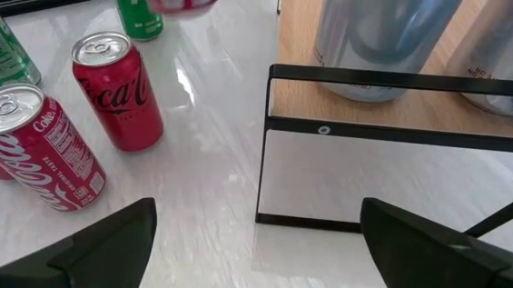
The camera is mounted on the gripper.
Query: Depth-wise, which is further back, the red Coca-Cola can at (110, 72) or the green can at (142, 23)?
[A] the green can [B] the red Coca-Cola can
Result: [A]
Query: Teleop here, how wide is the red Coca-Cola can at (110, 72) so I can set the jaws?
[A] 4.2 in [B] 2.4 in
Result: [B]
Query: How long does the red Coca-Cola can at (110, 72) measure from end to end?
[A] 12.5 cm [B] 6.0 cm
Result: [A]
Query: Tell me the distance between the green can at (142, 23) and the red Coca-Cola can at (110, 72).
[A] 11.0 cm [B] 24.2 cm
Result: [B]
